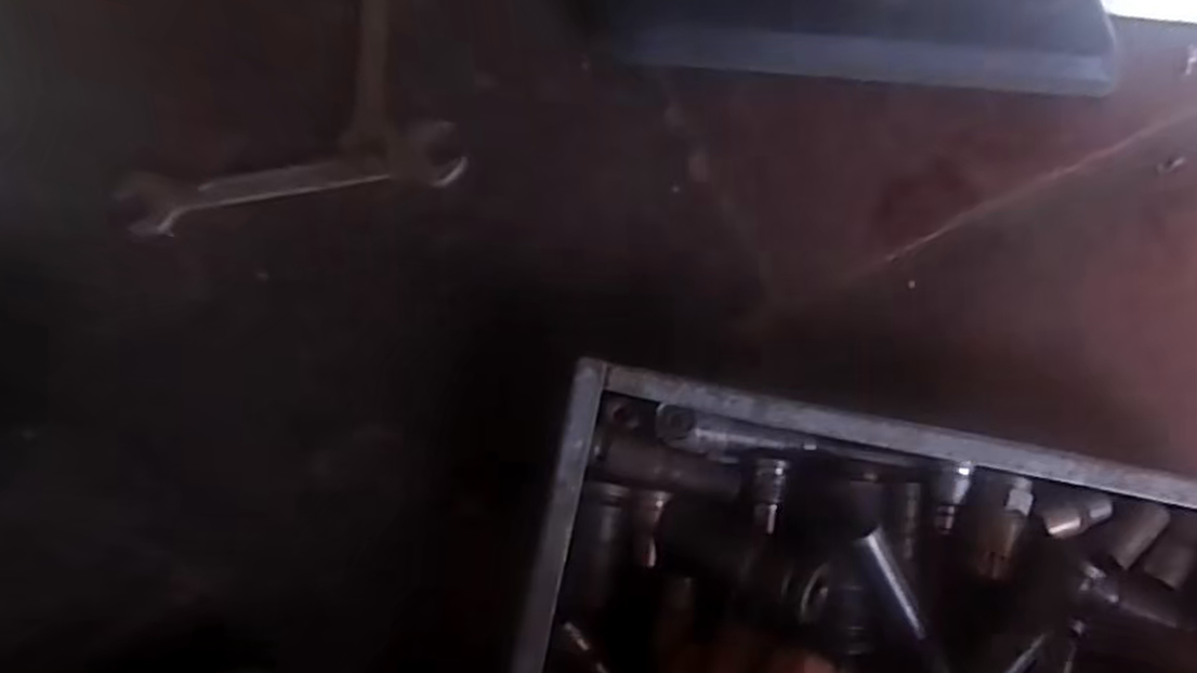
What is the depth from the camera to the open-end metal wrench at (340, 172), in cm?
42.1
